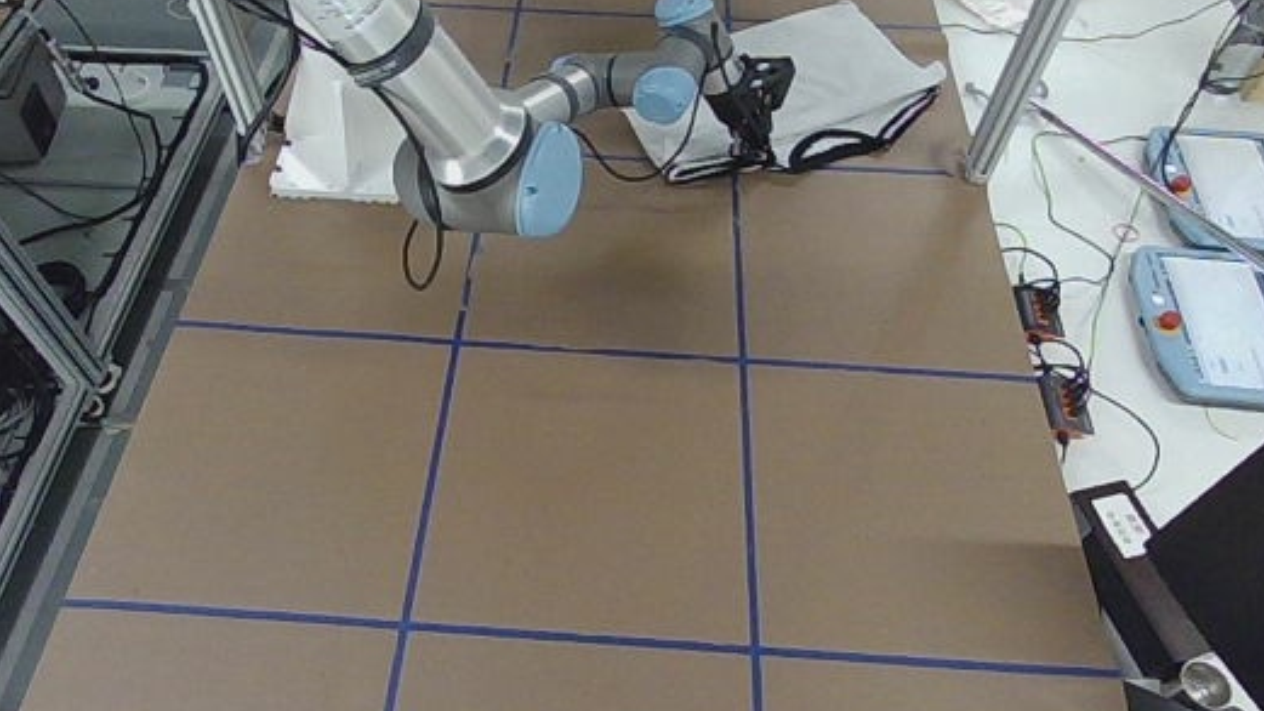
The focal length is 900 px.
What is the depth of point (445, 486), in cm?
112.3
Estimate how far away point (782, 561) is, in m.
1.07
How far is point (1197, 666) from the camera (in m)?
1.06
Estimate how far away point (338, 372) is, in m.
1.22
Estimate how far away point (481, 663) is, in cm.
99.8
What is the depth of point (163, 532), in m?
1.09
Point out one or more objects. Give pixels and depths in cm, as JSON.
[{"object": "black laptop", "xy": [1228, 620], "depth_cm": 92.9}]
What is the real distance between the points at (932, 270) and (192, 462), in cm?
107.2
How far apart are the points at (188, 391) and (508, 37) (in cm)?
88.9
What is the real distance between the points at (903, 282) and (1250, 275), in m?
0.60
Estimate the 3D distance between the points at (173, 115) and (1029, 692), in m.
2.61
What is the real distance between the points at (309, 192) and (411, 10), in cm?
73.1
